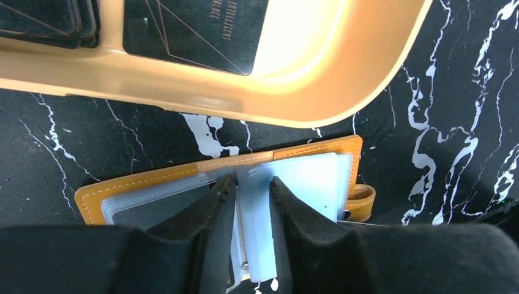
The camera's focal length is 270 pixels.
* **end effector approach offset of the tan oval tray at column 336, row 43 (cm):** 3
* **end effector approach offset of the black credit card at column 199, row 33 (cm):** 2
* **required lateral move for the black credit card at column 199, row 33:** left
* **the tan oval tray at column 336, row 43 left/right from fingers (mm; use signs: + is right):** 41
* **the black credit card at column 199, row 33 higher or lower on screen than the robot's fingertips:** higher
